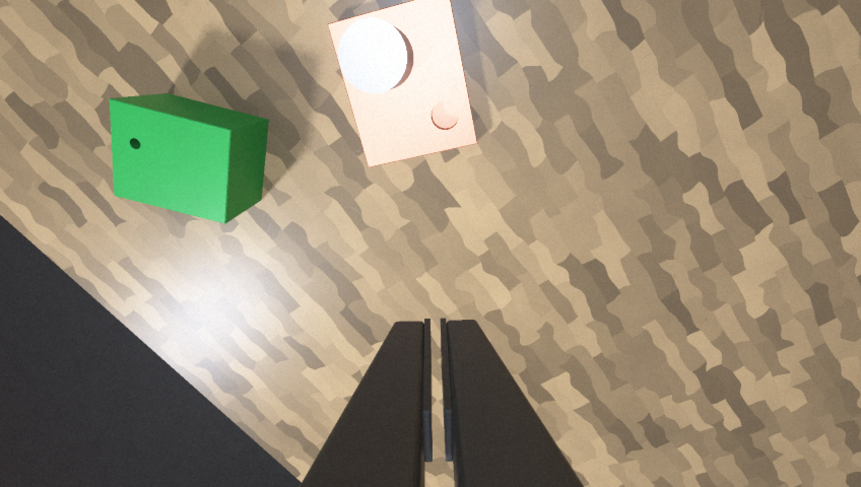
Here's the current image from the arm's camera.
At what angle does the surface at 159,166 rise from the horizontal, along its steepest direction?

About 0°.

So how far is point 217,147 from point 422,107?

About 0.12 m.

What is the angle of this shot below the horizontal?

About 67°.

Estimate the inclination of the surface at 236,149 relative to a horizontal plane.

About 90°.

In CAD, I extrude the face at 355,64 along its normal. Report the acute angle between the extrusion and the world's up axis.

About 0°.

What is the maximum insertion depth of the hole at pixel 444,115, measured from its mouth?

About 0.01 m.

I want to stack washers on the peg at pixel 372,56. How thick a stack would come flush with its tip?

About 0.03 m.

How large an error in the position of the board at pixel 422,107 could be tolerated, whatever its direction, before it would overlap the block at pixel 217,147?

About 0.06 m.

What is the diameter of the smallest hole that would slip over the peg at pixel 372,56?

About 0.04 m.

